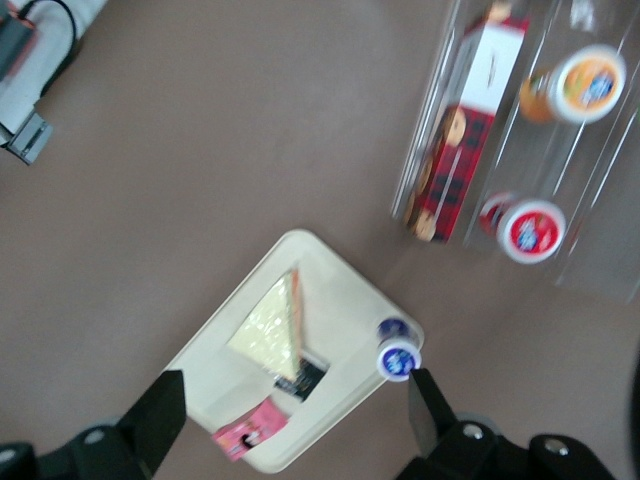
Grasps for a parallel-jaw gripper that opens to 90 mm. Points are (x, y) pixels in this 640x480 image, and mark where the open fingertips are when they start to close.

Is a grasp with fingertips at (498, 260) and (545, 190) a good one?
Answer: Yes

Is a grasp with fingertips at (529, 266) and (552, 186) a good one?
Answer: Yes

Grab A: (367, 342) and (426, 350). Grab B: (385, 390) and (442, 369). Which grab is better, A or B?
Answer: A

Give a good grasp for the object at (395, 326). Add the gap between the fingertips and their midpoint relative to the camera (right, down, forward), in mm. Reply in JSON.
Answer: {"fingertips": [[368, 353], [425, 346]], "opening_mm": 76, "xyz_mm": [98, 148, 521]}

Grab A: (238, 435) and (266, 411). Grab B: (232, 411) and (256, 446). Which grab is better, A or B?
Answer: B

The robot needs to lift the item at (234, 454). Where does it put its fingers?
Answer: [[237, 405], [270, 440]]

